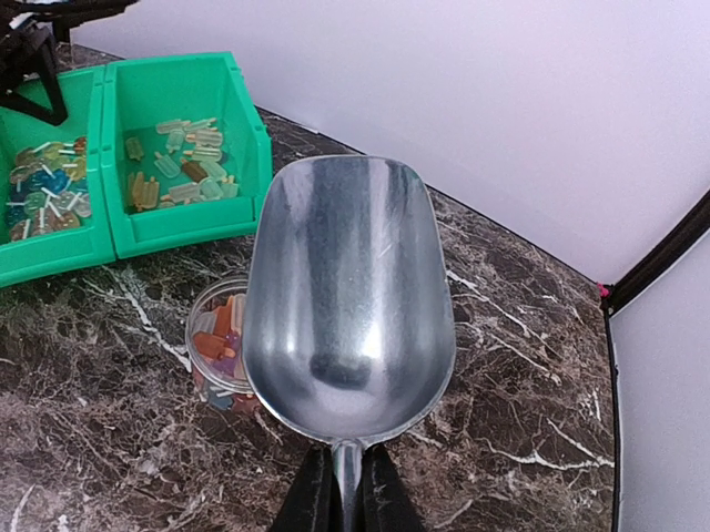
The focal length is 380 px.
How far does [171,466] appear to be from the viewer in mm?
217

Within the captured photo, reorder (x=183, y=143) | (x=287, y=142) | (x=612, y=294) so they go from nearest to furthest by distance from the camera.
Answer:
1. (x=183, y=143)
2. (x=287, y=142)
3. (x=612, y=294)

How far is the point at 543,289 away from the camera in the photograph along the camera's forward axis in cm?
45.9

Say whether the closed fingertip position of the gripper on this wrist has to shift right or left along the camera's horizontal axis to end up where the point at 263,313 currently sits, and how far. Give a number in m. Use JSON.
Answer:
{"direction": "left", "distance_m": 0.023}

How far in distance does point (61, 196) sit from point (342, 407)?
31.1 centimetres

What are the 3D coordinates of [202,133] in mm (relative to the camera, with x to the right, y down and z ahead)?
(-141, -132, 344)

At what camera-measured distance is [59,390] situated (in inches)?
8.54

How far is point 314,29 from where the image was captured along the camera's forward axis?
45.4 cm

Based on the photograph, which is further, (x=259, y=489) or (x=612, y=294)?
(x=612, y=294)

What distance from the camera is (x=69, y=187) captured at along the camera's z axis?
268 mm

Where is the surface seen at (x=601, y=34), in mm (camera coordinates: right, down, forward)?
(310, -279, 326)

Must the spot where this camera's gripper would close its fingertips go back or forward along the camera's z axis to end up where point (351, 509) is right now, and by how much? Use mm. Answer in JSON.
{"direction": "back", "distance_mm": 30}

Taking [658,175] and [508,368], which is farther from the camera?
[658,175]

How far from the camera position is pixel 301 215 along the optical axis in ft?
0.404

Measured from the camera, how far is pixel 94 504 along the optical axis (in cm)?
17.9

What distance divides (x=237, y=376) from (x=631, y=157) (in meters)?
0.541

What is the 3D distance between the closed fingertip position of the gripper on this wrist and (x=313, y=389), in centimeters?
2.1

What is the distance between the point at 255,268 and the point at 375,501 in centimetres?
7.1

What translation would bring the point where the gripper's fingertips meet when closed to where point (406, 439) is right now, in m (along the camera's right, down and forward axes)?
(0.049, 0.087, 0.188)

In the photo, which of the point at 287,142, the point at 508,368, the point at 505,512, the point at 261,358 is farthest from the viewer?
the point at 287,142

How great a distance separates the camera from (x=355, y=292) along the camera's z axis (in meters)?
0.113

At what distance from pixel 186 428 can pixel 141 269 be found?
0.483ft

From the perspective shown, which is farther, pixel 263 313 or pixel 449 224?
pixel 449 224

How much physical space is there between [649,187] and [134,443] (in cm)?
66.2

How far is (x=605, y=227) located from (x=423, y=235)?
1.732 feet

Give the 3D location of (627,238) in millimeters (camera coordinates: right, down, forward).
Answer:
(441, -43, 480)

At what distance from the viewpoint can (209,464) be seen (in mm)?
227
